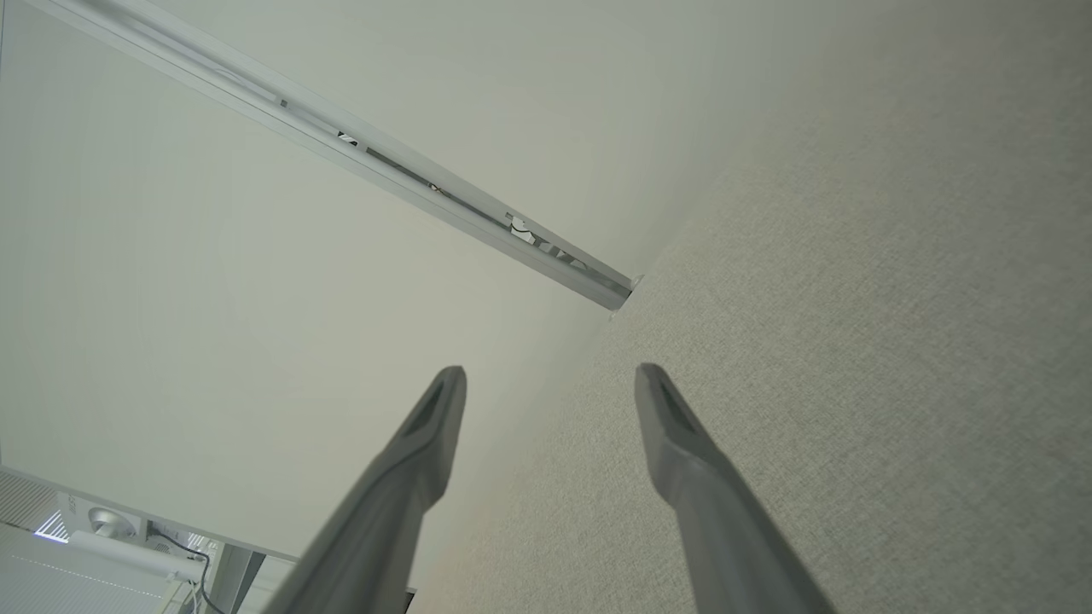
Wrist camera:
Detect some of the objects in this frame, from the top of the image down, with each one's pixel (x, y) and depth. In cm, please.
1. metal rail: [140, 29]; 55.8 cm
2. white panel: [212, 325]; 78.0 cm

